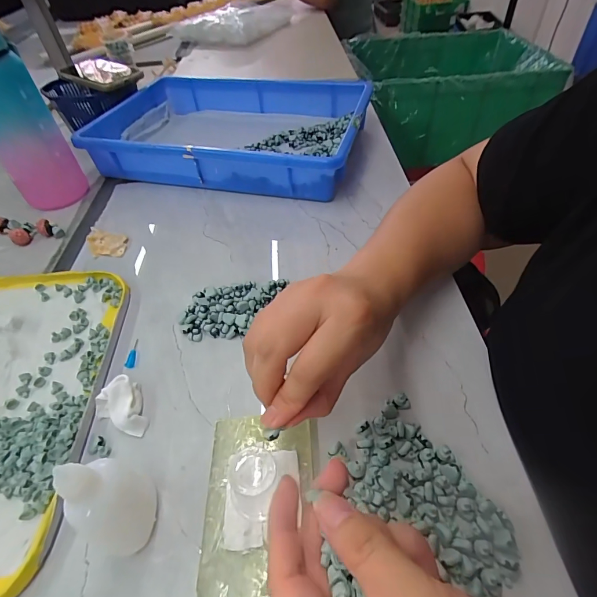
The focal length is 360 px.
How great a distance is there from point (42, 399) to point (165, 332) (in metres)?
0.10

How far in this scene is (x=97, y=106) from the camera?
0.58 meters

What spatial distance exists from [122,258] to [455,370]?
14.07 inches

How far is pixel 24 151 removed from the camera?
43.0 centimetres

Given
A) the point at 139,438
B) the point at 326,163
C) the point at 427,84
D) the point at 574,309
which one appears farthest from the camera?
the point at 427,84

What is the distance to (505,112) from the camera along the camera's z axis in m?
0.91

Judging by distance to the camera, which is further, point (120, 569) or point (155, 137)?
point (155, 137)

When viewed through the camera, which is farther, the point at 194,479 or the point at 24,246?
the point at 24,246

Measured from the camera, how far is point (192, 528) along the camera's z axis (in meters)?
0.23

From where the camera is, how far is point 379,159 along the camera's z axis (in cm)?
54.8

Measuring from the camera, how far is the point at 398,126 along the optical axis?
0.89 meters

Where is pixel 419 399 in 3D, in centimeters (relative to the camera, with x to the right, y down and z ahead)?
(9.1, 7.6, 27.5)

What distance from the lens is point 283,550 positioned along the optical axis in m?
0.16

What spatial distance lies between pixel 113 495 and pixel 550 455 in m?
0.51

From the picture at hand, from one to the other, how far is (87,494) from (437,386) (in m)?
0.24

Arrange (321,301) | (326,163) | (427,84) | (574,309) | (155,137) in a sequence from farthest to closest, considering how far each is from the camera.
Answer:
(427,84)
(155,137)
(574,309)
(326,163)
(321,301)

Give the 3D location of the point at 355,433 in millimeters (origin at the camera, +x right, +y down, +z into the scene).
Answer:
(41, 96, 260)

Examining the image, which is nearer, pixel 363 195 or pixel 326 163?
pixel 326 163

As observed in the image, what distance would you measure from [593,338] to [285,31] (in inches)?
43.88

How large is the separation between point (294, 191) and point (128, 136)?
0.973 feet

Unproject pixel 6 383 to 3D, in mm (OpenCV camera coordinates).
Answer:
(-240, 70, 301)

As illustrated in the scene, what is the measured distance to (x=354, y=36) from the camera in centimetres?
117.2

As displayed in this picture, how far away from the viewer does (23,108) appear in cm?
40.3
